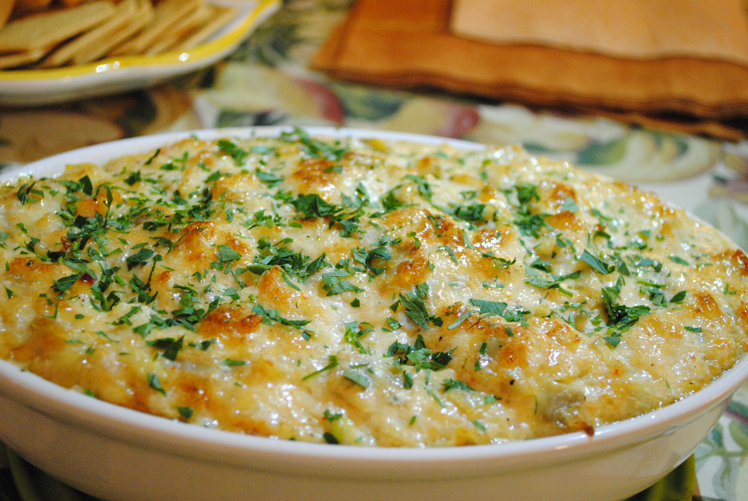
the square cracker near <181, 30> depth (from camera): 45.2 centimeters.
